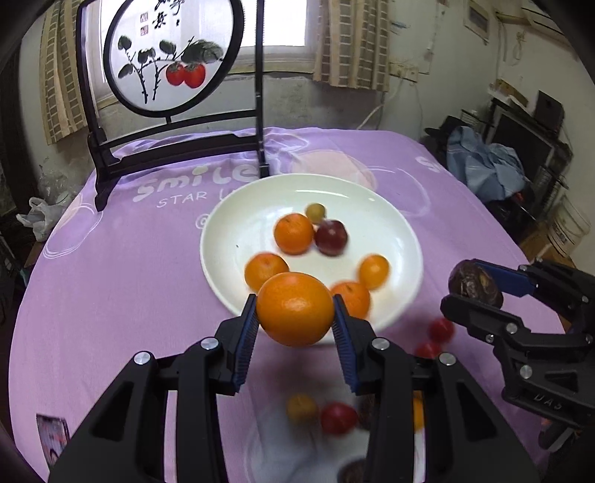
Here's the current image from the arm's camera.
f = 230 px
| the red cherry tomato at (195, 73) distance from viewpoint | 26.2cm. |
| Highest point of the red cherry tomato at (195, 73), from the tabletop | 19.6cm. |
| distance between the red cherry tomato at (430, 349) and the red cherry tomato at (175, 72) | 51.0cm. |
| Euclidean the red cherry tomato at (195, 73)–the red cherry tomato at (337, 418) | 46.4cm. |
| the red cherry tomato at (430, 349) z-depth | 17.1cm. |
